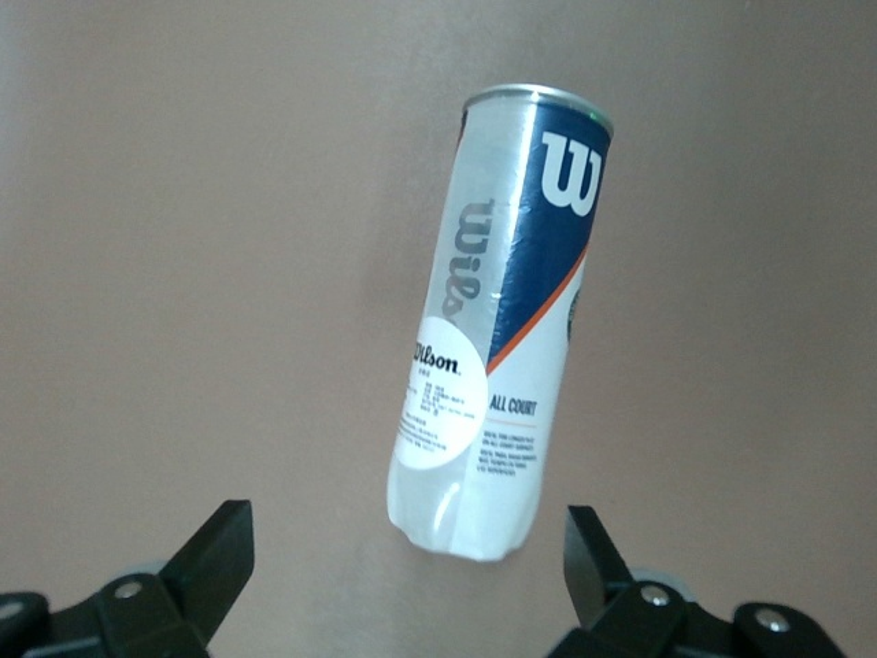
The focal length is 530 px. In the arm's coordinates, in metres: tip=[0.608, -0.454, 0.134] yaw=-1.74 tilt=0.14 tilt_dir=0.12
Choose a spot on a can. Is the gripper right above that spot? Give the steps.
Can: at (463, 483)
Going straight down, the gripper lands at: (426, 482)
Error right in the image ~ 0.016 m
Error up in the image ~ 0.000 m
Image right, in the arm's axes = (cos(yaw), sin(yaw)) = (cos(-1.74), sin(-1.74)) = (-0.168, -0.986)
Image up, in the arm's axes = (-sin(yaw), cos(yaw)) = (0.986, -0.168)
Move = error right * image right + error up * image up = 0.016 * (-0.168, -0.986) + 0.000 * (0.986, -0.168) = (-0.003, -0.016) m
New position = tip + move = (0.608, -0.454) + (-0.003, -0.016) = (0.605, -0.470) m
Distance to move = sqrt((-0.003)**2 + (-0.016)**2) = 0.016 m
Lined up (within 0.02 m)? 0.016 < 0.02, so yes
